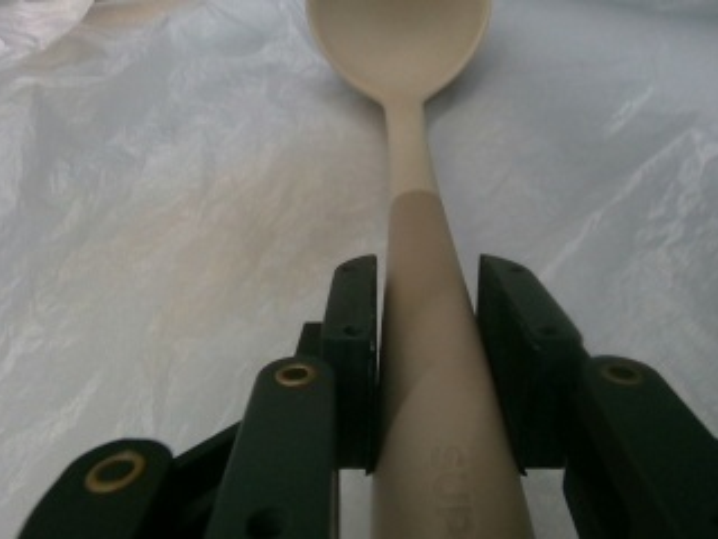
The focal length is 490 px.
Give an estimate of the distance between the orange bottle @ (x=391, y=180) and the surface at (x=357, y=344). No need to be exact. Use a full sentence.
I can't spot any orange bottle.
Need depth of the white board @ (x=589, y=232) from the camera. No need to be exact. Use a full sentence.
No white board in view, so I can't say.
